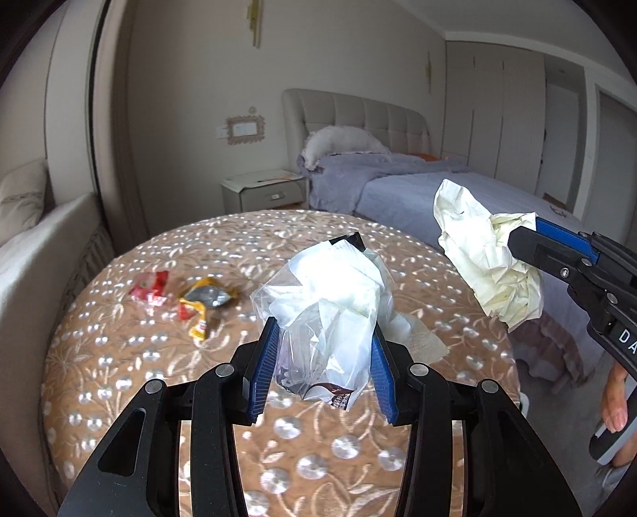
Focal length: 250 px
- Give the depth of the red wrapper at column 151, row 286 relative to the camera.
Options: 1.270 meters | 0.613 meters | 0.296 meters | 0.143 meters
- 0.296 meters
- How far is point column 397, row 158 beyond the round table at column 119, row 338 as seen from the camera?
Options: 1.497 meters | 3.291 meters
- 1.497 meters
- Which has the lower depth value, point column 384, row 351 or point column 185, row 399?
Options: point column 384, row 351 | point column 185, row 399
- point column 185, row 399
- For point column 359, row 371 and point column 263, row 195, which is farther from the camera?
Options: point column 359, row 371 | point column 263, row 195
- point column 263, row 195
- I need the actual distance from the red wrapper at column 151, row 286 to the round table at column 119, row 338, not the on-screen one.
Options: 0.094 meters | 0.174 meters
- 0.094 meters
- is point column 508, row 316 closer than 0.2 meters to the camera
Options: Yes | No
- Yes
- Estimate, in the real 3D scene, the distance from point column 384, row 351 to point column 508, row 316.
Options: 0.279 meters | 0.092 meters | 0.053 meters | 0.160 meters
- 0.092 meters
